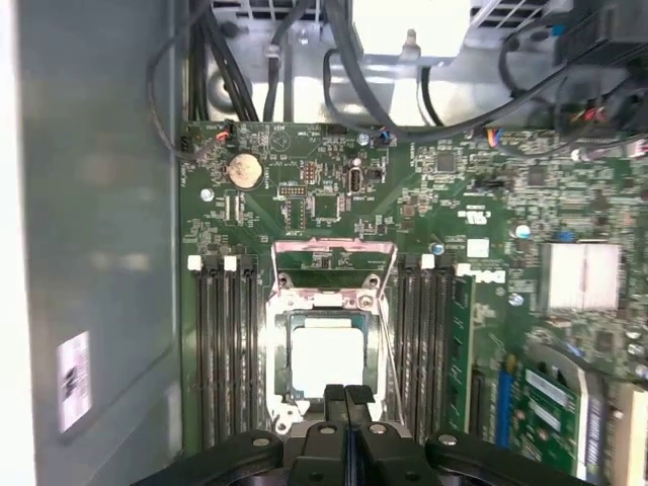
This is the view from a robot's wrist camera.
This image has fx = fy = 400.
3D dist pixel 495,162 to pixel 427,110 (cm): 5.4
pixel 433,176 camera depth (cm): 25.2
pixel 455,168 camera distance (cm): 25.2
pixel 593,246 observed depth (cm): 25.1
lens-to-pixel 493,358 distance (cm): 26.2
